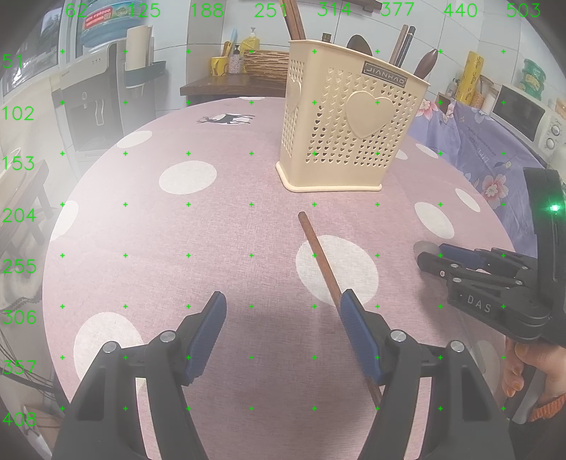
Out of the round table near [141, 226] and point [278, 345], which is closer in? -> The closer one is point [278, 345].
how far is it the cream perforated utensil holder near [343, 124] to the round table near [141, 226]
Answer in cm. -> It's about 21.1 cm.
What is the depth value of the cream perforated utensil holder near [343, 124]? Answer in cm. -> It's 17.8 cm away.
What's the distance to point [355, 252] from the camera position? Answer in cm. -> About 18.4 cm from the camera.
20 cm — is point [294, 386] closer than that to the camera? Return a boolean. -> true
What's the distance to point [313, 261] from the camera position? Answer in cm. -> Its depth is about 17.3 cm.
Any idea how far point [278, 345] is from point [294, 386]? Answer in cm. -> It comes to 2.9 cm.
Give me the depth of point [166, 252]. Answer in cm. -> Estimated at 15.7 cm.
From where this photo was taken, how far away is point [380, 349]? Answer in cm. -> Estimated at 6.5 cm.
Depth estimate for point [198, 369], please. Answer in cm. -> Around 6.2 cm.
